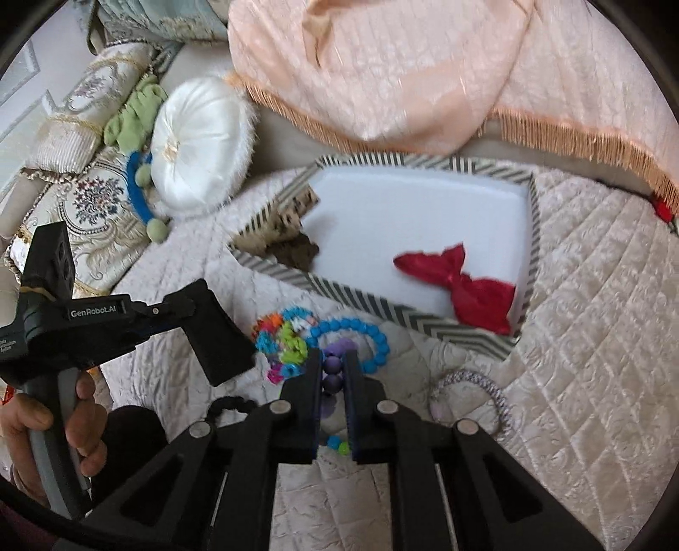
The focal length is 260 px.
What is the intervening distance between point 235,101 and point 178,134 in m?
0.164

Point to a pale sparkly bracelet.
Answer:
(488, 389)

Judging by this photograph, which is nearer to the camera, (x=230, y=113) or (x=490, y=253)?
(x=490, y=253)

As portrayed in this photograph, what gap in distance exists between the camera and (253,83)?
0.398 m

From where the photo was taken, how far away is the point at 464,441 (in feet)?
0.179

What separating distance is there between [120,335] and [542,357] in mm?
340

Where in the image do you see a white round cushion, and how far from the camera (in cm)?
(200, 140), 42.6 cm

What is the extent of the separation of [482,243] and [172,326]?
0.295m

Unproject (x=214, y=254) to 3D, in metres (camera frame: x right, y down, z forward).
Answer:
(-0.187, -0.059, 0.398)

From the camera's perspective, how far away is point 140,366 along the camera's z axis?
0.293 metres

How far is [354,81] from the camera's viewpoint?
1.101 ft

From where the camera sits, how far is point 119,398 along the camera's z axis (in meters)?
0.286

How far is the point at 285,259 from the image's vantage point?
279 millimetres

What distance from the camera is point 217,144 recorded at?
427 mm

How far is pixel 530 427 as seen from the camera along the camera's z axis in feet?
0.379

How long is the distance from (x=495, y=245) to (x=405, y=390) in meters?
0.164

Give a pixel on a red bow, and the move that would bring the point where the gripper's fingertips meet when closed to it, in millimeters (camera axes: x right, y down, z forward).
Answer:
[463,288], offset (99, -37, 45)

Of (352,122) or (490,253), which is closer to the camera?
(490,253)

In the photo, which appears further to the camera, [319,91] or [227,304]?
[319,91]

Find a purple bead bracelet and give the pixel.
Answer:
(331,377)

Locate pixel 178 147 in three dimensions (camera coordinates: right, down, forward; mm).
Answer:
(-350, -331, 465)

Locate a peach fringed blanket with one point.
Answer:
[382, 64]

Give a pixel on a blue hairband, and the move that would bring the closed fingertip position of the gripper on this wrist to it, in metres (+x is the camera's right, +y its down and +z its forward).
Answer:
(136, 190), offset (-0.551, -0.322, 0.426)
